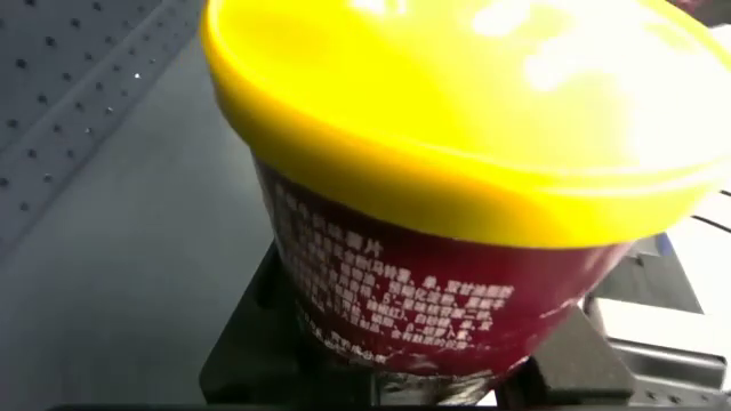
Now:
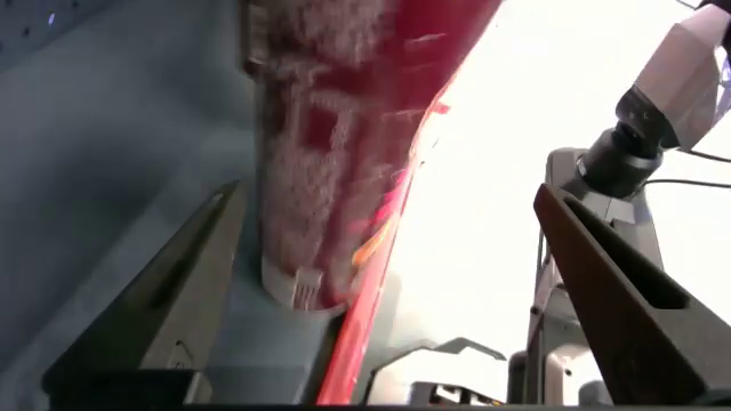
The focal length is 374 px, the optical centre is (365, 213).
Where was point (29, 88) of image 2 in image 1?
[45, 285]
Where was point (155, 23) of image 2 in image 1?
[165, 158]
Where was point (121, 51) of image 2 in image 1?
[137, 206]
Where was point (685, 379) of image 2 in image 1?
on the gripper
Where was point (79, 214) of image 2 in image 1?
out of view
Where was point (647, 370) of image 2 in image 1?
on the gripper
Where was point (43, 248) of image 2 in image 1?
out of view
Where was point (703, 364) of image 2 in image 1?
on the gripper
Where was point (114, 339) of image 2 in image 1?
on the gripper
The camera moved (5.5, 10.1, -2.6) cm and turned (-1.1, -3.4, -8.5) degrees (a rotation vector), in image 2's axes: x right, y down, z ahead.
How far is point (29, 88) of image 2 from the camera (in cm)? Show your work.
Same point in image 1: (45, 285)
Lens distortion: small
Corrected for the turn = (45, 285) rotated by (1.1, 3.4, 8.5) degrees = (76, 230)
Shift in y = 230 - 88 = 142 px
Pixels from centre = 230 - 213 = 17 px
Depth = (focal length * move down - pixels from centre * move ahead) / shift = (374 * 10.1 - 17 * (-2.6)) / 142 = (3777.4 - (-44.2)) / 142 = 3821.6 / 142 = 26.9 cm
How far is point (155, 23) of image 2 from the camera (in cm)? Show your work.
Same point in image 1: (165, 158)
Lens distortion: small
Corrected for the turn = (165, 158) rotated by (1.1, 3.4, 8.5) degrees = (202, 126)
Shift in y = 126 - 23 = 103 px
Pixels from centre = 126 - 213 = -87 px
Depth = (focal length * move down - pixels from centre * move ahead) / shift = (374 * 10.1 - (-87) * (-2.6)) / 103 = (3777.4 - 226.2) / 103 = 3551.2 / 103 = 34.5 cm
